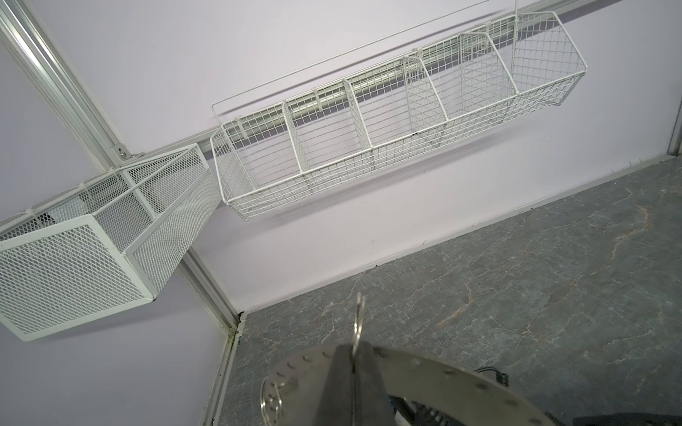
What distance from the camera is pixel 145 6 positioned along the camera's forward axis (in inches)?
15.90

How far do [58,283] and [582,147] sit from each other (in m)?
0.943

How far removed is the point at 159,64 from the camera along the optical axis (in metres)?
0.436

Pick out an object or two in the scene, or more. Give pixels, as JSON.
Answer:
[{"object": "keyring", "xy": [358, 323]}]

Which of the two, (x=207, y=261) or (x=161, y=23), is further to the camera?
(x=207, y=261)

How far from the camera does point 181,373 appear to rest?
49.5cm

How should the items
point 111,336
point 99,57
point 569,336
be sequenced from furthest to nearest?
1. point 99,57
2. point 111,336
3. point 569,336

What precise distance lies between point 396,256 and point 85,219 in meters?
0.550

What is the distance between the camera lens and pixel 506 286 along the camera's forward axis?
1.554 ft

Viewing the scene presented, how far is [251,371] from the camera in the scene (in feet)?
1.673

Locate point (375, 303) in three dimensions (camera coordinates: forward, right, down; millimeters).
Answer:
(542, 74, 175)

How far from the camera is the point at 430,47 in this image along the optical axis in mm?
453

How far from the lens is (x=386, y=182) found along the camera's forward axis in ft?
1.935

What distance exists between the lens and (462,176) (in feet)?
1.981

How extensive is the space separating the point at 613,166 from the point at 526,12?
0.464 metres

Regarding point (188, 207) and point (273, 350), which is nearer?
point (188, 207)

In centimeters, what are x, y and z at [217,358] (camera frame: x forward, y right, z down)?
(59.8, -27.7, 30.6)

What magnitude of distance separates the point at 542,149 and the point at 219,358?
87.6 cm
